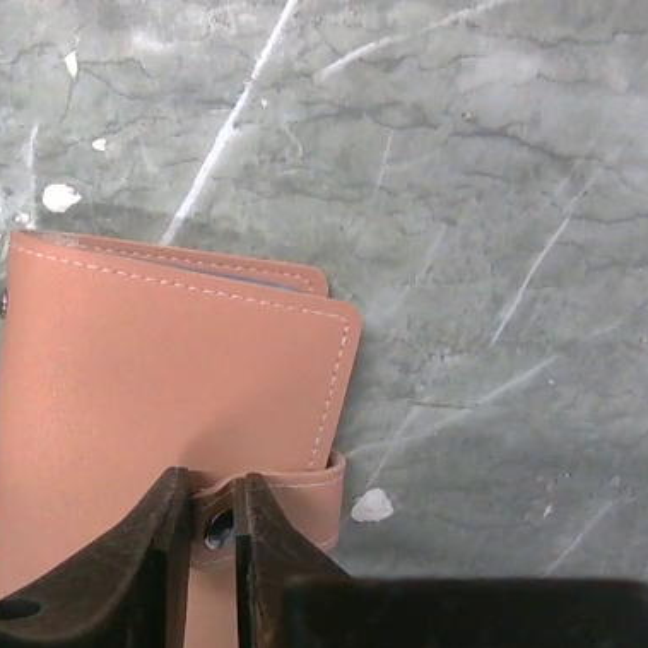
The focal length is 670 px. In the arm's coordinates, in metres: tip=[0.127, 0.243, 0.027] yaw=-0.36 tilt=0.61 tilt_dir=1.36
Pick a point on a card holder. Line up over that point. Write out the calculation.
Card holder: at (154, 358)
Spot straight below the gripper: (229, 476)
Gap right in the image ≈ -0.017 m
Gap up in the image ≈ 0.027 m
Image right, in the arm's axes = (cos(yaw), sin(yaw)) = (cos(-0.36), sin(-0.36)) = (0.936, -0.352)
Image up, in the arm's axes = (-sin(yaw), cos(yaw)) = (0.352, 0.936)
Move = gap right * image right + gap up * image up = -0.017 * (0.936, -0.352) + 0.027 * (0.352, 0.936) = (-0.006, 0.031) m
New position = tip + move = (0.127, 0.243) + (-0.006, 0.031) = (0.121, 0.274) m
Length of the move = sqrt((-0.006)^2 + 0.031^2) = 0.032 m
Already lined up (within 0.02 m)? 0.032 >= 0.02, so no
